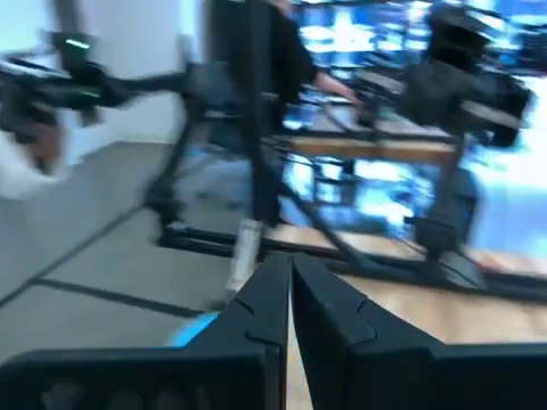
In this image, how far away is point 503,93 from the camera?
1.312 feet

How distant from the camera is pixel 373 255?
0.841 m

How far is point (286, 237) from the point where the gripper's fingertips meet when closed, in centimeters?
82.1

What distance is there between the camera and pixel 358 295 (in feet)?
0.252

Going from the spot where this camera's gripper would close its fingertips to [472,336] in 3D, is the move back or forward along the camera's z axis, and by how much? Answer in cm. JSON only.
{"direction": "forward", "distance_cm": 52.8}

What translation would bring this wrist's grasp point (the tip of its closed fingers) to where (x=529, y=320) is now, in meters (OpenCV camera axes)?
(0.452, 0.189, 0.561)

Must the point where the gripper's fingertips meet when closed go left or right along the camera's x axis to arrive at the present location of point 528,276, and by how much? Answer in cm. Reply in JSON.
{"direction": "right", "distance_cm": 50.7}

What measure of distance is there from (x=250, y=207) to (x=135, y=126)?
11.967 feet

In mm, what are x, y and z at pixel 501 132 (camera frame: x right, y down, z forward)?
(245, -78, 402)

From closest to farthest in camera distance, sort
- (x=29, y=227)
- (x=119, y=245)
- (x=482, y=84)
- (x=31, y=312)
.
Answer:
(x=482, y=84) → (x=31, y=312) → (x=119, y=245) → (x=29, y=227)

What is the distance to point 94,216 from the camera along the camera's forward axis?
2818 millimetres

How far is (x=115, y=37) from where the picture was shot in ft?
11.373

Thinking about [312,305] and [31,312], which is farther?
[31,312]

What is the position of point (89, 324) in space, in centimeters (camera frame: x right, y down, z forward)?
(-91.0, 58.9, 178.7)

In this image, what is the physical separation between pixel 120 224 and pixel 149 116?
66.68 inches

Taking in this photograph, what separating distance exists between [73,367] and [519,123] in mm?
467

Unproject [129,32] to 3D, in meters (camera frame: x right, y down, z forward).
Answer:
(-1.366, -1.634, 3.437)

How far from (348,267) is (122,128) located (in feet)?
12.702

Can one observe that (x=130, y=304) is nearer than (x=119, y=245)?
Yes

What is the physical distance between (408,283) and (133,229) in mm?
2260

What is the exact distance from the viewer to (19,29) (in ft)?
9.368

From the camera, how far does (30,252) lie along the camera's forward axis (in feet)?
7.778

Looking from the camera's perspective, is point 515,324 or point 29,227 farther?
point 29,227

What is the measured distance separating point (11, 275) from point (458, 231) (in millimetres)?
2416

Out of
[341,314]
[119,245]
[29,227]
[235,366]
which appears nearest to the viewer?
[235,366]

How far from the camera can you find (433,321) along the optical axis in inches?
26.45

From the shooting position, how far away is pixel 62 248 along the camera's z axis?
7.892 feet
